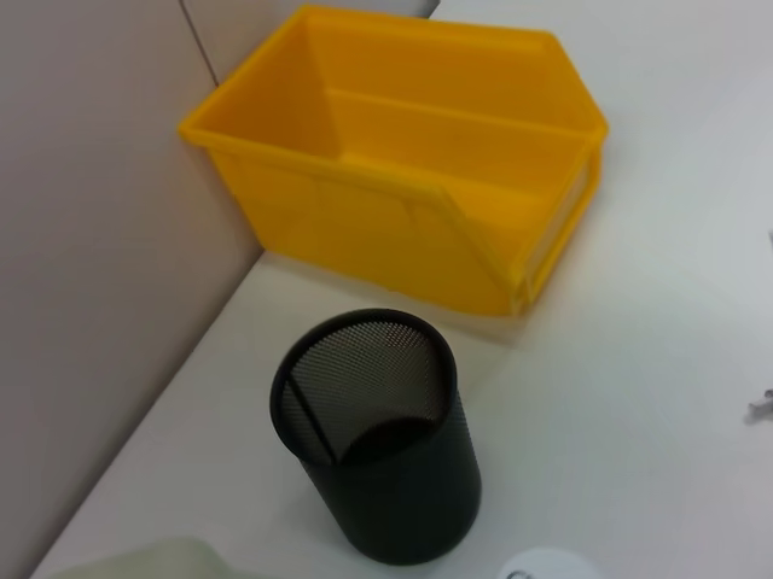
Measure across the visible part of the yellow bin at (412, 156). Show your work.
Real span ~ 24.1 cm
Edges: (225, 83), (589, 199)
Apparent span = sqrt((589 - 225)**2 + (199 - 83)**2) = 382 px
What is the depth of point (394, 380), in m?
0.386
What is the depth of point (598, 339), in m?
0.432
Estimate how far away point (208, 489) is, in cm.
42.4
